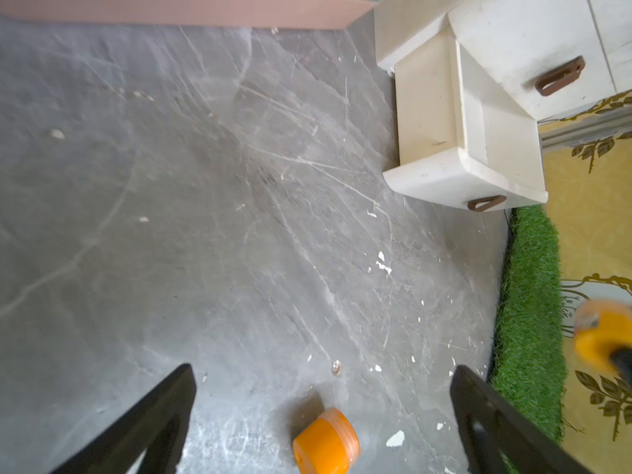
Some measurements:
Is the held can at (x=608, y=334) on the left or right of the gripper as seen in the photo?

right

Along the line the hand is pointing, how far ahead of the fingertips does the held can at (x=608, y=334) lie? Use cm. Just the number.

6.8

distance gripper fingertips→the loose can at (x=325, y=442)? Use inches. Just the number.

4.2

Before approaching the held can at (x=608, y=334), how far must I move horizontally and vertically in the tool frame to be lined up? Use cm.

19.6 to the right and 5.3 down

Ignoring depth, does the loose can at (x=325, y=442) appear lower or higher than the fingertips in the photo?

lower

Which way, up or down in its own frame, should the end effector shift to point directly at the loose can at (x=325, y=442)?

down

